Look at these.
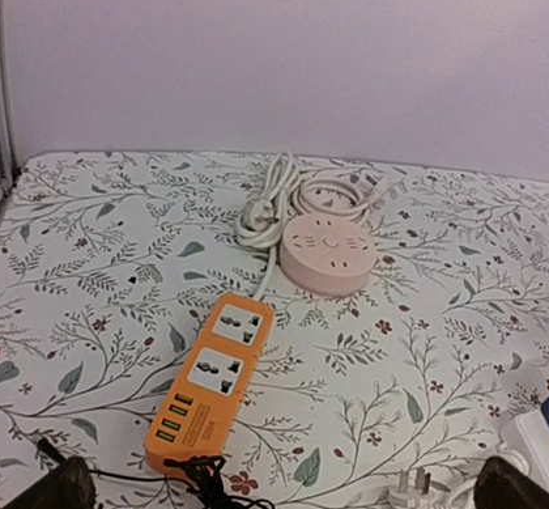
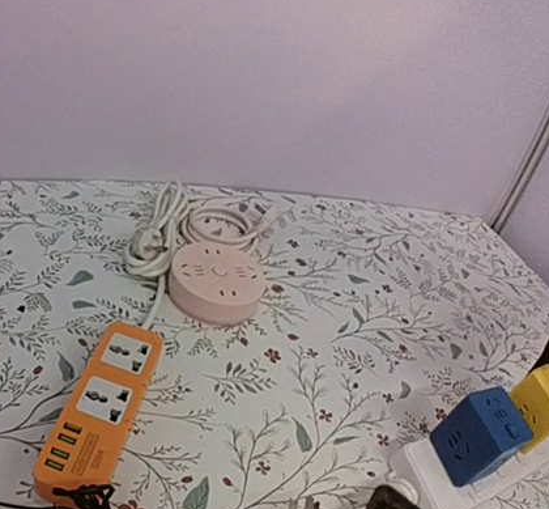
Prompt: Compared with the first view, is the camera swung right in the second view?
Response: yes

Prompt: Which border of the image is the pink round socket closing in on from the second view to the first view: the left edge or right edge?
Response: right edge

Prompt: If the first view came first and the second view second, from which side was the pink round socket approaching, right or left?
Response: right

